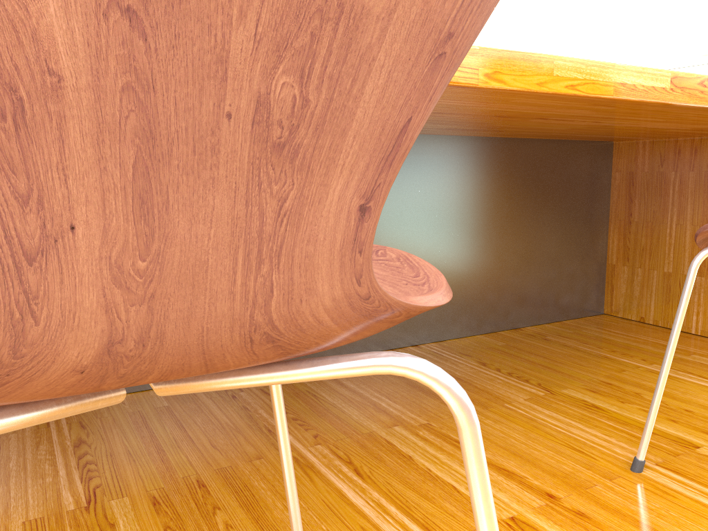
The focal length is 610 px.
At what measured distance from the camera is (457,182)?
1651 millimetres

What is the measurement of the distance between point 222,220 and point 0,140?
0.08 m

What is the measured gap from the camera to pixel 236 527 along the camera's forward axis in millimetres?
799

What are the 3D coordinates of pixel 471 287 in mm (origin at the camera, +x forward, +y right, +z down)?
(1723, 329, 63)

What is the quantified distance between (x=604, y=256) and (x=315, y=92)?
193cm

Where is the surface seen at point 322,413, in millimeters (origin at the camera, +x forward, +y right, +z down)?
(1181, -61, 286)

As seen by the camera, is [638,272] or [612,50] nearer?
[638,272]

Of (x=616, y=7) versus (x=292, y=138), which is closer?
(x=292, y=138)

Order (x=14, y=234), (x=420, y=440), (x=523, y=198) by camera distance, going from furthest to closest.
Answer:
(x=523, y=198)
(x=420, y=440)
(x=14, y=234)

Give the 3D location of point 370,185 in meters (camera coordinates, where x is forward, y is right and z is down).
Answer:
(0.27, 0.01, -0.04)

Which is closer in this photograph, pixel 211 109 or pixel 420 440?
pixel 211 109

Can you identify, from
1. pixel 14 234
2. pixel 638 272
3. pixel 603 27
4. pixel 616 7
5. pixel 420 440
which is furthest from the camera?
pixel 603 27

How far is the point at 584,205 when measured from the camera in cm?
191

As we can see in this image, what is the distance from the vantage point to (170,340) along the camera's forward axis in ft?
0.81

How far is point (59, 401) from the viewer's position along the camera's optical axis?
0.28 meters

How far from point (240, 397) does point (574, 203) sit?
119cm

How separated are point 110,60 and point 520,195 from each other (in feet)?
5.48

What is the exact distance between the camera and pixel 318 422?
3.73 ft

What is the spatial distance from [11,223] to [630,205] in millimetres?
1963

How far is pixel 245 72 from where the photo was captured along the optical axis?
0.22m

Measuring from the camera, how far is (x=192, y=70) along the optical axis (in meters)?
0.22

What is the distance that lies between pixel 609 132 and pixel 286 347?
57.3 inches

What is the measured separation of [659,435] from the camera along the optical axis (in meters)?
1.08
